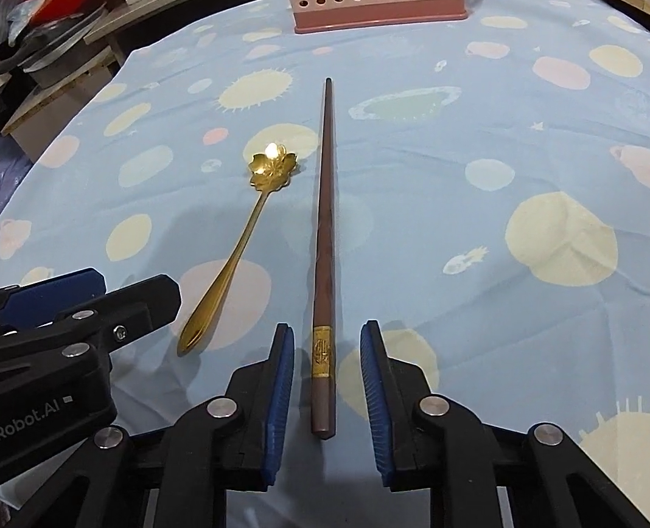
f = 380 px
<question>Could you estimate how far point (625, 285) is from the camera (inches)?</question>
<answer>The camera is 4.7in from point (625, 285).</answer>
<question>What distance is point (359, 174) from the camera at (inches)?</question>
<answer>Its depth is about 7.4in.</answer>
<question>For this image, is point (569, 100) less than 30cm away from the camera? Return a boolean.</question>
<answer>True</answer>
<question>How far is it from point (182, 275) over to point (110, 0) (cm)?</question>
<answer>approx 92.6cm</answer>
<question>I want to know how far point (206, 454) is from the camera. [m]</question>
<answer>Its depth is about 0.064m.</answer>
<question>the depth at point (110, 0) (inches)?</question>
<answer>25.5in or so.</answer>
